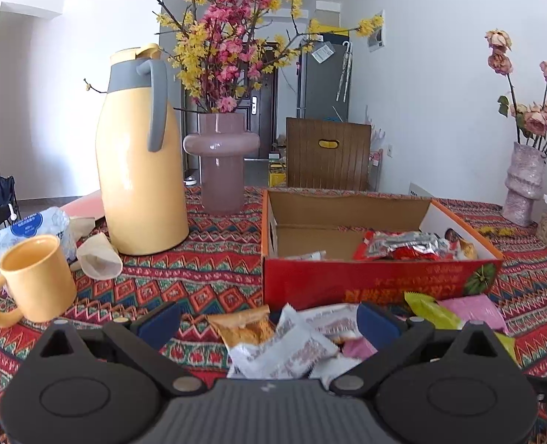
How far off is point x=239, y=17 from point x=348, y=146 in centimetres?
approximately 97.1 centimeters
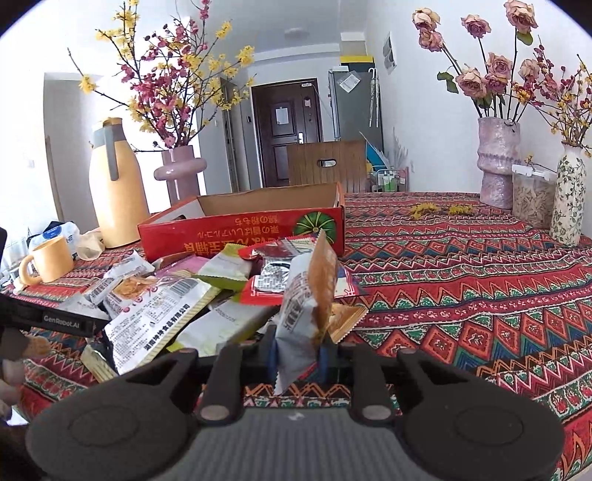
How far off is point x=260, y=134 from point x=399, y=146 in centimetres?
approximately 319.4 centimeters
